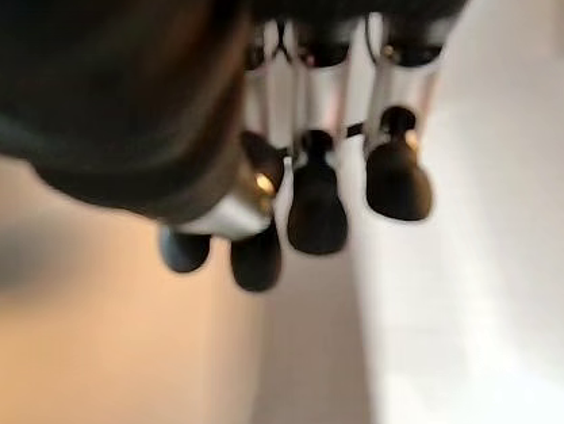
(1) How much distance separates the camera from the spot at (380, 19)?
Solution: 13.5 centimeters
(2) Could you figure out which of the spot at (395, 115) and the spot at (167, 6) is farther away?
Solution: The spot at (395, 115)
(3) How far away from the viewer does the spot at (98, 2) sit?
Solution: 3.9 centimeters
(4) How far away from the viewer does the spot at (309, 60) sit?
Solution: 13.7 centimeters
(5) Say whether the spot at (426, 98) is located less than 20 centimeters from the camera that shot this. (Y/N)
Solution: Y
